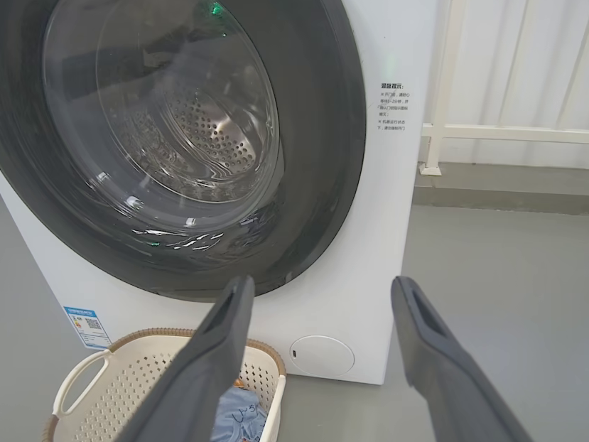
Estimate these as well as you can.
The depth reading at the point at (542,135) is 110.1 cm.
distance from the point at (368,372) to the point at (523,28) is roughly 108.2 cm
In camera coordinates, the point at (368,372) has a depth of 56.6 cm.
